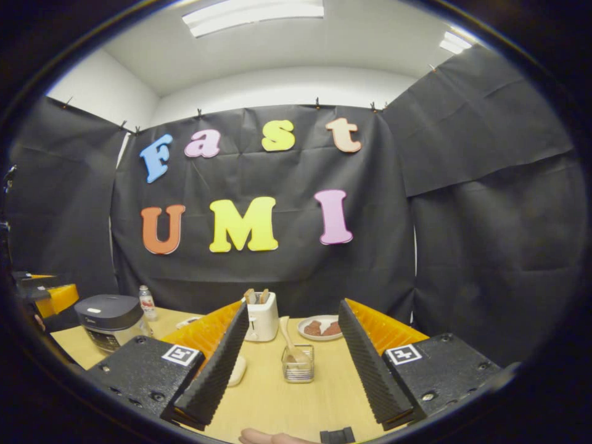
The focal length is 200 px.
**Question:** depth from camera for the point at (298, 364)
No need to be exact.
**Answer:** 347 mm

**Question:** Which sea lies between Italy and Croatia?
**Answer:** The Adriatic Sea

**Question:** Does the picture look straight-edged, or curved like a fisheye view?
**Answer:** Curved, like a fisheye view

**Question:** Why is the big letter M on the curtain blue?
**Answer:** It isn't blue; the M is yellow.

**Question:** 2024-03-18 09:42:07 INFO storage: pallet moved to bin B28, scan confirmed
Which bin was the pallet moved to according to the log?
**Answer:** Bin B28

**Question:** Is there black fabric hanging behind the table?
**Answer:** Yes, black fabric hangs behind the table.

